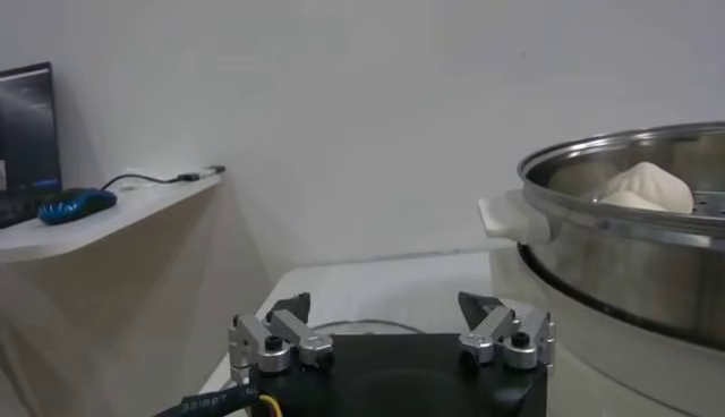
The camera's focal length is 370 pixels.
Question: Camera distance of the surface at column 218, row 101?
[1] 0.681 m
[2] 0.295 m
[3] 0.448 m
[4] 1.034 m
Answer: 1

Question: Who's closer to the camera, the surface at column 129, row 289 or the surface at column 350, row 286?
[1] the surface at column 129, row 289
[2] the surface at column 350, row 286
Answer: 2

Question: How much more remote from the camera is the surface at column 70, row 347 than the surface at column 615, row 257?
[1] 1.196 m
[2] 0.714 m
Answer: 2

